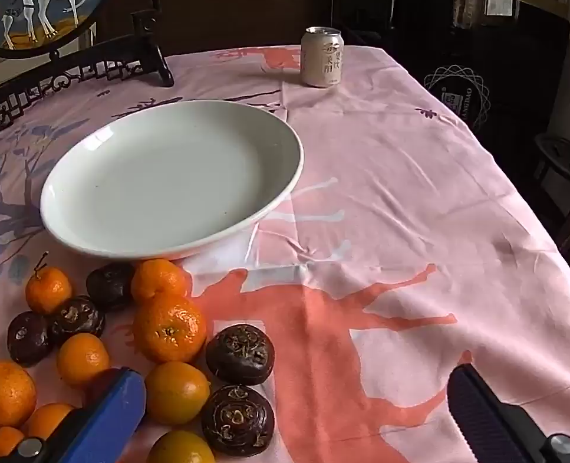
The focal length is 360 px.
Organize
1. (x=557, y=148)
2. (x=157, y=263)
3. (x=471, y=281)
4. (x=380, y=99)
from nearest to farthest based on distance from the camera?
(x=157, y=263) < (x=471, y=281) < (x=380, y=99) < (x=557, y=148)

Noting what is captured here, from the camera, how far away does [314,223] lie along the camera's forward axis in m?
0.306

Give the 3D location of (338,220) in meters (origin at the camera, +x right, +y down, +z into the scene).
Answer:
(0.045, -0.010, 0.307)

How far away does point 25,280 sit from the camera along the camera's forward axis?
10.29 inches

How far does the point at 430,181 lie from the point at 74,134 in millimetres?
468

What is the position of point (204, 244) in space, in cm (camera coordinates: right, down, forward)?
(-5.5, 0.8, 24.5)

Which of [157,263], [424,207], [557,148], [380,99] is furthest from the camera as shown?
[557,148]

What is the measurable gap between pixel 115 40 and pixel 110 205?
40.0 cm

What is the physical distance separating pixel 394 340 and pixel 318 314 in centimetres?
5.5

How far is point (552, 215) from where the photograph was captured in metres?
1.198

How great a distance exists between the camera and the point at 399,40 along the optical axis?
1.089m

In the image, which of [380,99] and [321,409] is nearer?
[321,409]

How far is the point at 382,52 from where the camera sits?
2.271 ft

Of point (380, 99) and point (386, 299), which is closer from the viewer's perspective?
point (386, 299)

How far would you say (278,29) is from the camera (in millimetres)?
1128

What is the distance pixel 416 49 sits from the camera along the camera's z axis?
110.1 cm

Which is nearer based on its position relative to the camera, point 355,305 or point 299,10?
point 355,305

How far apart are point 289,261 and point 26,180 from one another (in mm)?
361

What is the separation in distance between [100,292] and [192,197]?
0.417 ft

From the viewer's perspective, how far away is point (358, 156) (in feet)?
1.244

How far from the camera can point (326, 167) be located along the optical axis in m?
0.364

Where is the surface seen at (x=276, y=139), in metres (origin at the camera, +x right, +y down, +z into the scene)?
(-0.009, -0.095, 0.365)

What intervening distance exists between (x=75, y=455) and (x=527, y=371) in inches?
9.86
